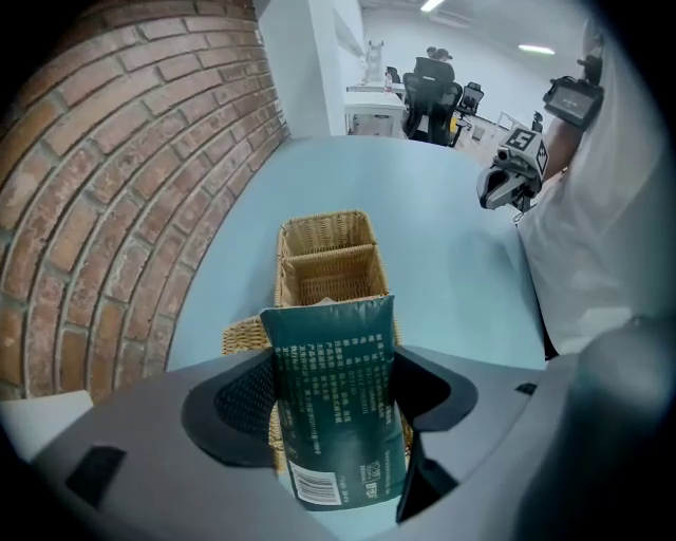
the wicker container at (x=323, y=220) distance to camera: 8.8 inches
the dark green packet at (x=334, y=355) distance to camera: 3.6 inches
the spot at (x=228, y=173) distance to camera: 13.7 inches
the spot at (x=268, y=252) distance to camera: 12.2 inches
